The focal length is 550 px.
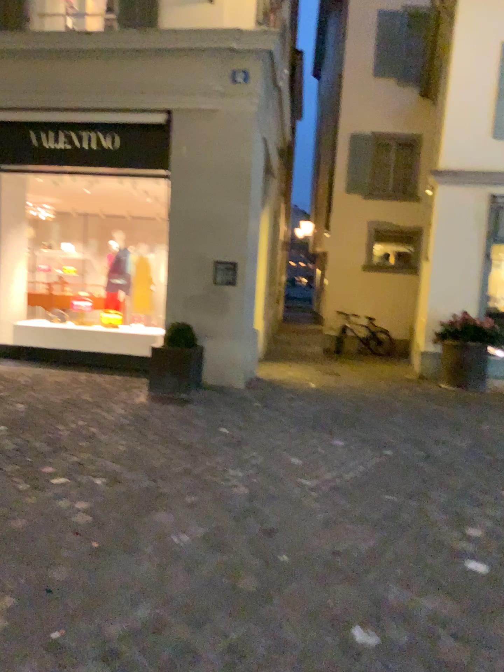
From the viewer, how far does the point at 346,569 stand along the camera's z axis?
244 cm

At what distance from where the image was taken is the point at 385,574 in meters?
2.42

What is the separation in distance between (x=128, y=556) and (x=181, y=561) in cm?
24

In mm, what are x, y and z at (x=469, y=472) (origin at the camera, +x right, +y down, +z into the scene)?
(1539, 1011, 3875)

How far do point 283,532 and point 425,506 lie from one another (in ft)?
3.14

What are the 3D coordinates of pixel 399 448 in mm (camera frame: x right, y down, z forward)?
(1156, 939, 4305)

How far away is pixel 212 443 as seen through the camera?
161 inches

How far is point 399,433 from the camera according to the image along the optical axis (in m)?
4.78

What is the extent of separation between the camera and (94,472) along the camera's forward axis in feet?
11.1

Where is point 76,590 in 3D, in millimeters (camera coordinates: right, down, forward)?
(-693, 1038, 2184)

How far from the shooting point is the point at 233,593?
7.27ft

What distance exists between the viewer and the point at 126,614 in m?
2.05

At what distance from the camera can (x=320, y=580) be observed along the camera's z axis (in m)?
2.34

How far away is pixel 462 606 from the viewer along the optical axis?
221cm

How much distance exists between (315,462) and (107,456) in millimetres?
1416
